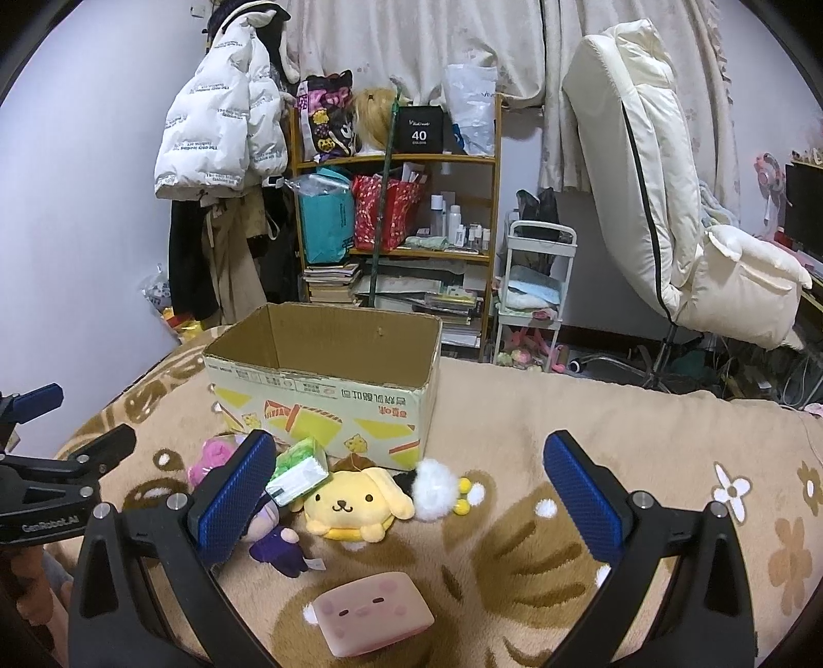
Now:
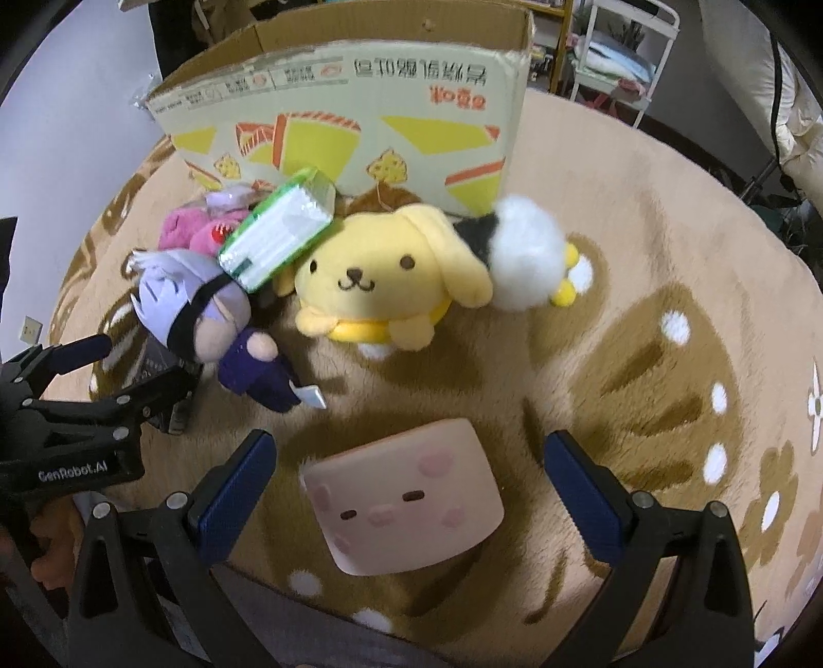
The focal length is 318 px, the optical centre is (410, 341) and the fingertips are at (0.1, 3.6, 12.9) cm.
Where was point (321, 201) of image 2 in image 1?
[322, 464]
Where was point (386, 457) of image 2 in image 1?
[361, 585]
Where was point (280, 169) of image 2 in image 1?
[289, 433]
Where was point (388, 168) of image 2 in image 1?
[356, 444]
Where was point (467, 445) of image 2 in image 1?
[406, 582]
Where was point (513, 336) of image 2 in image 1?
[433, 533]
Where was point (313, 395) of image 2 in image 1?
[318, 562]
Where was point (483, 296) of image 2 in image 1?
[410, 513]
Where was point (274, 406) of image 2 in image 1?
[289, 573]
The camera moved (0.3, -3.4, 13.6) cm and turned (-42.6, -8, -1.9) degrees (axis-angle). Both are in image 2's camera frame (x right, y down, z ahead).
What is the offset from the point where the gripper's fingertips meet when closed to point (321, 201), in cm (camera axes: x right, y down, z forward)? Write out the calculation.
Same point in image 1: (322, 464)
Lens distortion: large, but it has little effect on this depth
Corrected for the turn = (322, 464) rotated by (42.6, 8, 1.9) degrees = (370, 213)
Parallax in x = 370 − 321 = 49 px
Pixels from centre = 370 − 410 = -40 px
Depth = (focal length × move right − pixels from centre × move ahead) ÷ parallax = (318 × 0.3 − (-40) × 13.6) ÷ 49 = (95.4 − (-544)) ÷ 49 = 639.4 ÷ 49 = 13.0 cm
Right of the camera ≈ -4.0 cm
Down from the camera ≈ -6.3 cm
From the fingertips = (right, down, depth) − fingertips = (-4.0, -6.3, 13.0) − (0.1, 3.6, 12.9) = (-4.1, -9.9, 0.1) cm
Between the fingers? no
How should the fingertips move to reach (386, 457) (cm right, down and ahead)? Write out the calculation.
Same point in image 1: (361, 585)
Lens distortion: too large to triangulate
Depth ≈ 10.8 cm
Right of the camera ≈ -0.8 cm
Down from the camera ≈ 4.2 cm
From the fingertips = (right, down, depth) − fingertips = (-0.8, 4.2, 10.8) − (0.1, 3.6, 12.9) = (-0.9, 0.6, -2.1) cm
Between the fingers? yes
